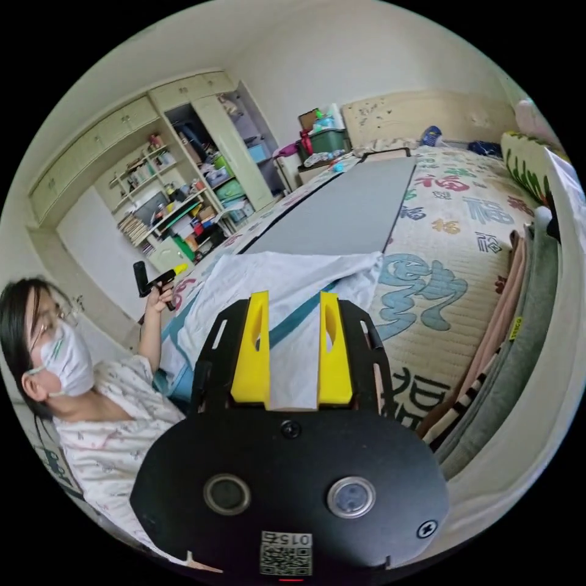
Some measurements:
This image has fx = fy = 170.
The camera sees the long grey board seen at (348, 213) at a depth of 52.4 cm.
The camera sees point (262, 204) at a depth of 297.8 cm.
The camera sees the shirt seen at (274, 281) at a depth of 43.7 cm.
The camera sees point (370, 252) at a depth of 35.6 cm.
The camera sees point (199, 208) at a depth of 250.9 cm.
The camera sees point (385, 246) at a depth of 35.7 cm.
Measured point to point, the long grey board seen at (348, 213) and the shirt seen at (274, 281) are 34.5 cm apart.
